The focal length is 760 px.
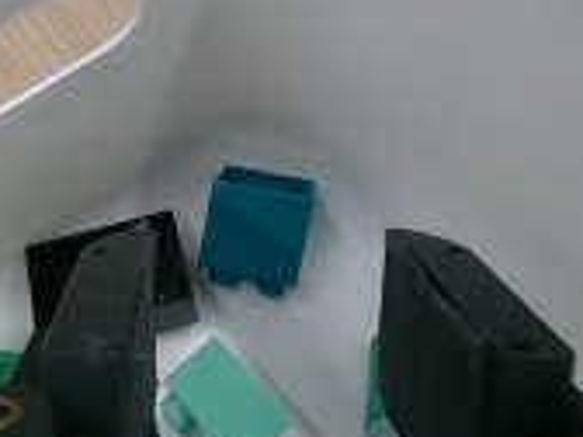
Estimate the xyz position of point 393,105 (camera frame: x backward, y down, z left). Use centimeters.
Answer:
(-19.8, -2.9, -2.5)

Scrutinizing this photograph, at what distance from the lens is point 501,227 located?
0.195 meters

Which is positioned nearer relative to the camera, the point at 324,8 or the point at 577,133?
the point at 577,133

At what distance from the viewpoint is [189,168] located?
251mm

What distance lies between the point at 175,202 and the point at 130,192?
0.053ft

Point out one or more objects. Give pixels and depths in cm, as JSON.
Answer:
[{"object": "mint brick", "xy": [227, 407], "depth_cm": 21.0}]

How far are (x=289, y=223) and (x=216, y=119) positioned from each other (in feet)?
0.134

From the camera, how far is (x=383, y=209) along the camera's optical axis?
0.753 ft

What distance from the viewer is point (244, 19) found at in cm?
20.0

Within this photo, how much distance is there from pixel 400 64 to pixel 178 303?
92 mm

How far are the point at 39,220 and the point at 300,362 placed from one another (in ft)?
0.302

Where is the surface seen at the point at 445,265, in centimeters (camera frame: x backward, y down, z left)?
(-9.2, 0.6, -1.8)

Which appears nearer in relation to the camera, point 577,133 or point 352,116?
point 577,133

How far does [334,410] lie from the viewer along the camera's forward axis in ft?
0.768

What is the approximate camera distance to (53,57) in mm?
285

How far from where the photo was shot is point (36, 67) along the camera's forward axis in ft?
0.928

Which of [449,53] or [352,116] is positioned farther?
[352,116]

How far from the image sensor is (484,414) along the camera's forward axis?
0.075 metres
